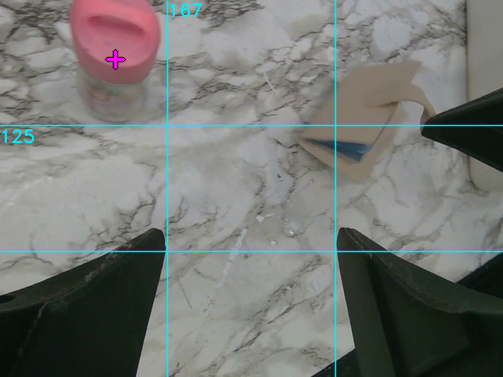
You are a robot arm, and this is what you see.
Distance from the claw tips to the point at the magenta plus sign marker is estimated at 10.9 centimetres.
